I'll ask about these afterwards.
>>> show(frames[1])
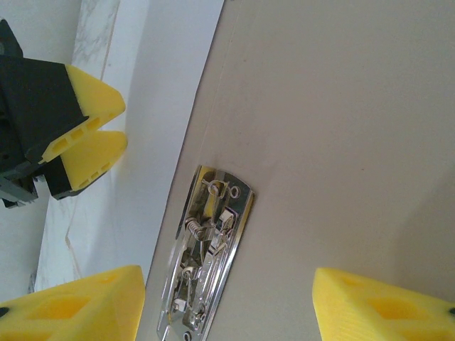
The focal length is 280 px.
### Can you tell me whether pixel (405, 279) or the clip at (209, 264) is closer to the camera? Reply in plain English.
Of pixel (405, 279) and the clip at (209, 264), the lower depth value goes to pixel (405, 279).

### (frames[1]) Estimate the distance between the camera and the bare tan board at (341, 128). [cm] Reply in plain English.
The z-distance from the camera to the bare tan board at (341, 128) is 9.9 cm.

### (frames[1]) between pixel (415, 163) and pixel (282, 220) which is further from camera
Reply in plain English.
Between pixel (282, 220) and pixel (415, 163), the one that lies farther from the camera is pixel (282, 220).

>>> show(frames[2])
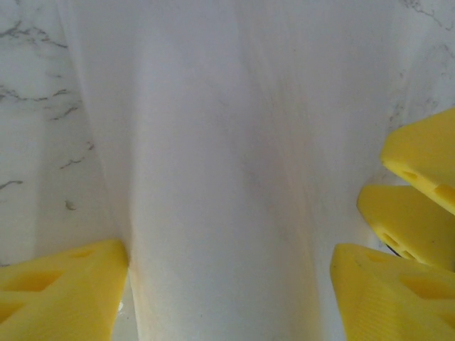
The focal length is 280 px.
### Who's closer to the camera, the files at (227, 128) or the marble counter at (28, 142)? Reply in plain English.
Looking at the files at (227, 128) and the marble counter at (28, 142), the camera sits closer to the marble counter.

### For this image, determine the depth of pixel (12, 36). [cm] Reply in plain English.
In this image, the depth of pixel (12, 36) is roughly 7.3 cm.

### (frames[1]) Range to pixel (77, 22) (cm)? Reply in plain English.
Along the camera's viewing axis, pixel (77, 22) is 50.6 cm out.

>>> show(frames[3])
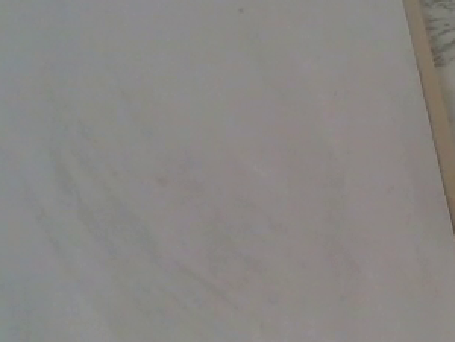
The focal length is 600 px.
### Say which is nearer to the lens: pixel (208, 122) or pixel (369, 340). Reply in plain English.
Depth-wise, of pixel (208, 122) and pixel (369, 340), the nearer is pixel (369, 340).

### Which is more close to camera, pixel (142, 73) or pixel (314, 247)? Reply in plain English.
Of pixel (142, 73) and pixel (314, 247), the camera is closer to pixel (314, 247).

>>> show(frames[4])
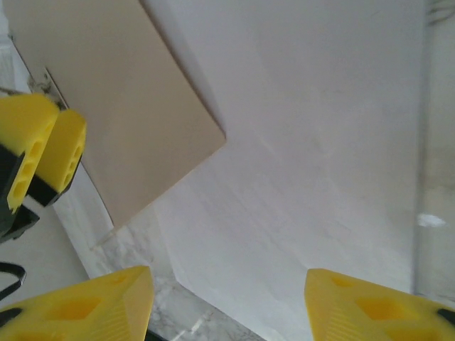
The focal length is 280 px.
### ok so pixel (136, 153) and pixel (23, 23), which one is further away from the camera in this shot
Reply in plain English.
Ranking pixel (136, 153) and pixel (23, 23) by depth, the farther comes out as pixel (23, 23).

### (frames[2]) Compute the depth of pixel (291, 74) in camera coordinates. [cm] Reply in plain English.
Pixel (291, 74) appears at a camera distance of 12.8 cm.

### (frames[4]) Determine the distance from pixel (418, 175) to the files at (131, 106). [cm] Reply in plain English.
The Euclidean distance from pixel (418, 175) to the files at (131, 106) measures 19.2 cm.

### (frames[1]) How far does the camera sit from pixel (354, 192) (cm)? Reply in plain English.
The range from the camera to pixel (354, 192) is 9.4 cm.

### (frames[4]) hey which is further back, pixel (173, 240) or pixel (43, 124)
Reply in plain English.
Of pixel (173, 240) and pixel (43, 124), the one with the larger depth is pixel (173, 240).

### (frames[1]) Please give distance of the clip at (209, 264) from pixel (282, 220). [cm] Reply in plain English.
The Euclidean distance from the clip at (209, 264) to pixel (282, 220) measures 5.2 cm.

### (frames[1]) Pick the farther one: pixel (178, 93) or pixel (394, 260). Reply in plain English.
Between pixel (178, 93) and pixel (394, 260), the more distant from the lens is pixel (178, 93).

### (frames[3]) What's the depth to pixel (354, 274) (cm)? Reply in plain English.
Seen from the camera, pixel (354, 274) lies at a depth of 20.3 cm.

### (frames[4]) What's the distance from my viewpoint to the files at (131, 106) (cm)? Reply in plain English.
The files at (131, 106) sit 21.7 cm from the camera.

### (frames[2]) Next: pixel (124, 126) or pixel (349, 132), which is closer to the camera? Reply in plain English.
Of pixel (124, 126) and pixel (349, 132), the lower depth value goes to pixel (124, 126).

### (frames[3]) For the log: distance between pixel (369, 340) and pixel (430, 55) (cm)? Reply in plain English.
Measured in 3D, the distance from pixel (369, 340) to pixel (430, 55) is 10.9 cm.

